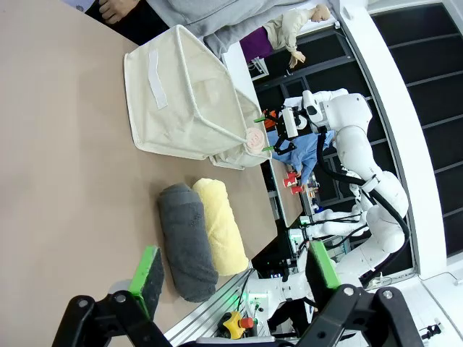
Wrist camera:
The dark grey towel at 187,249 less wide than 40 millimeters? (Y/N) N
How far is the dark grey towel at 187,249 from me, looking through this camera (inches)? around 16.7 inches
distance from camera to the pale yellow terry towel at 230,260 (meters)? around 0.549 meters
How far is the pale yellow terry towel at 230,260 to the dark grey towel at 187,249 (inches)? around 6.1 inches
